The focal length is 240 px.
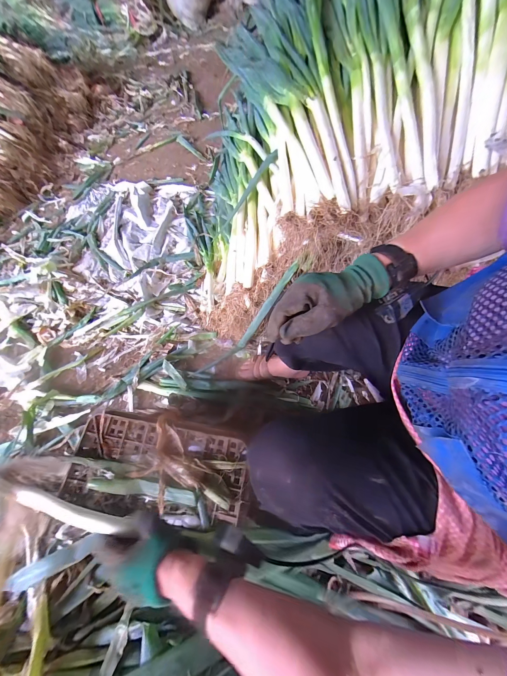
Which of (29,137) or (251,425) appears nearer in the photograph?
(251,425)

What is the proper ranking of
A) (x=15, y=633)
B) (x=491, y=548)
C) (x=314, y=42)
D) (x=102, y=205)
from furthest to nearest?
(x=102, y=205)
(x=314, y=42)
(x=15, y=633)
(x=491, y=548)

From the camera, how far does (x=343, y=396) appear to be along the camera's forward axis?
76.5cm

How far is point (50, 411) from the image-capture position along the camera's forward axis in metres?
0.808

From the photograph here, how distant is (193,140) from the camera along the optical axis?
153.0cm

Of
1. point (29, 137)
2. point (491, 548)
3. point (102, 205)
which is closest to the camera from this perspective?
point (491, 548)

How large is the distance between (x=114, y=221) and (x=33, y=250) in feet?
1.312

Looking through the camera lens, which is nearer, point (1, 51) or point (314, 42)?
point (314, 42)

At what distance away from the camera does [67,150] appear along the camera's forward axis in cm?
158.8

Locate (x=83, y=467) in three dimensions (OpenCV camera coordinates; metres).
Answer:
(-0.363, 0.276, 0.515)

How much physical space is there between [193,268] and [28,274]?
715 mm

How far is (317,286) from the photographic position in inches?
11.79

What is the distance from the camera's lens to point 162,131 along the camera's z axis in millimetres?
1648

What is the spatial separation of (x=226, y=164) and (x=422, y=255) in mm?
861

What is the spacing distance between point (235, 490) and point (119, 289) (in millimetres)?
939

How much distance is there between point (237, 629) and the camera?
24.4 cm

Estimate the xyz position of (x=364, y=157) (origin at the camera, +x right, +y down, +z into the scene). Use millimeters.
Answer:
(260, -423, 564)

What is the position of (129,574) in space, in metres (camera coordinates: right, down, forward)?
(-0.157, 0.299, 0.304)

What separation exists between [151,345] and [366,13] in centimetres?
104.8

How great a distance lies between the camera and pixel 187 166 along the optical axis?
140.7 cm

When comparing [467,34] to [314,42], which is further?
[314,42]

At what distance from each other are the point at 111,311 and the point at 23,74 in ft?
6.756

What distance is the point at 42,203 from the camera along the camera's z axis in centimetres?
135.8
